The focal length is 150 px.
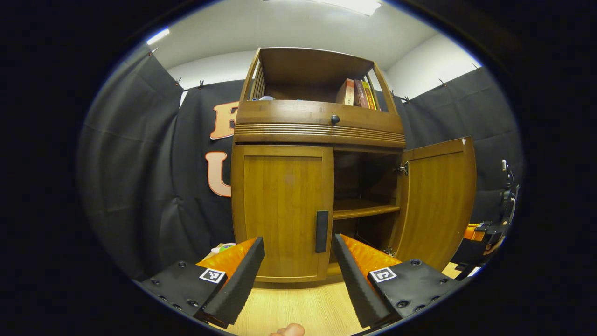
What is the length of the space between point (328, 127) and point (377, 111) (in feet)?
0.717

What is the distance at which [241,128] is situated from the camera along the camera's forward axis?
15.52 inches

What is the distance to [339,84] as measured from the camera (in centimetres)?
81.2

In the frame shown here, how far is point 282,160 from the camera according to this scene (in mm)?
402

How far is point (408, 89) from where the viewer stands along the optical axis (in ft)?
3.488

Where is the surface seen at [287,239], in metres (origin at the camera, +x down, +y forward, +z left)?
(0.230, 0.390, 0.031)

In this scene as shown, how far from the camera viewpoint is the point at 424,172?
1.090 ft

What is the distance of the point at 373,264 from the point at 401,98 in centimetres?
172.4

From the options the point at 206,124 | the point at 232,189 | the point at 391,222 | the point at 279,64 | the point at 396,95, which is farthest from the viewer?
the point at 396,95

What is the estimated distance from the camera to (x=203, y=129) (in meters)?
0.909

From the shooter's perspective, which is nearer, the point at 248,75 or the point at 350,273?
the point at 350,273

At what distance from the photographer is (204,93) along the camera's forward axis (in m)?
0.954

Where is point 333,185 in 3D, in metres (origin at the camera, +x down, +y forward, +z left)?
(0.052, 0.418, -0.102)

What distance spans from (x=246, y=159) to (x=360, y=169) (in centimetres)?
62.5

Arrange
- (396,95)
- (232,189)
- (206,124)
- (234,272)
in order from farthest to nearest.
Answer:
(396,95) → (206,124) → (232,189) → (234,272)

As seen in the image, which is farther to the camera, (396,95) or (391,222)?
(396,95)

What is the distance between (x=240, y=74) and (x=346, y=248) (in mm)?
1568

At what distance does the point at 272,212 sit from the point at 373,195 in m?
0.493

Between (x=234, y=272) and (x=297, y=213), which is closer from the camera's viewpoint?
(x=234, y=272)

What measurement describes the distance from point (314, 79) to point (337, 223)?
1014mm

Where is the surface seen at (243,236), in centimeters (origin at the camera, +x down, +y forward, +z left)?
(21.8, 37.2, 15.8)

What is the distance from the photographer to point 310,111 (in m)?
0.422

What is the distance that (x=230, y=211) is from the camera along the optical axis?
0.924 meters
